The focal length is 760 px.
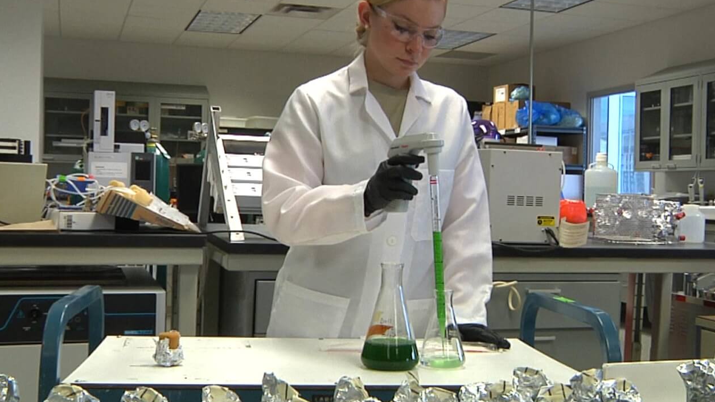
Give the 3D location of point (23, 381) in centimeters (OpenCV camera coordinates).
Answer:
(-88, 47, 203)

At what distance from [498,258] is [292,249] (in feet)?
3.34

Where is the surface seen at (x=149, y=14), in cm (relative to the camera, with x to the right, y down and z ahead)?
(-178, -160, 656)

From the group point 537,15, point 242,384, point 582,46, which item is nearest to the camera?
point 242,384

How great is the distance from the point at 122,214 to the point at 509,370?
1388 millimetres

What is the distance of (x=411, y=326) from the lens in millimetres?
1169

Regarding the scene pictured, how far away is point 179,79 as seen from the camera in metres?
8.06

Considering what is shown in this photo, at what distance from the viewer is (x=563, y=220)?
251 cm

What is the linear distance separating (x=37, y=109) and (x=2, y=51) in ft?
1.15

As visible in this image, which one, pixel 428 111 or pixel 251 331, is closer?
pixel 428 111

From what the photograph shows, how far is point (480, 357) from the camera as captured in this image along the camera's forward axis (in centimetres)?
122

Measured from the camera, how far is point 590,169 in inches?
123

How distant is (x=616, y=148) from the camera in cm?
719

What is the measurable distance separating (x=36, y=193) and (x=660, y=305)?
2.10 m

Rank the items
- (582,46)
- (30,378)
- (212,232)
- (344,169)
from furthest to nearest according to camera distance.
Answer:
1. (582,46)
2. (212,232)
3. (30,378)
4. (344,169)

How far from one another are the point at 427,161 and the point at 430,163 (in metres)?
0.02

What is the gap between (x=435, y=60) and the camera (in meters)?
8.62

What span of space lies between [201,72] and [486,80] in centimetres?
329

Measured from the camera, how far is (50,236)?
82.0 inches

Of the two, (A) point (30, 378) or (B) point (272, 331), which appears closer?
(B) point (272, 331)

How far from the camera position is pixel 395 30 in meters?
1.42

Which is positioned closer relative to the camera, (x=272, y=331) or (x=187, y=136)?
(x=272, y=331)

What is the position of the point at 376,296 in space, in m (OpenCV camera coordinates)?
(0.04, 0.19, 1.49)
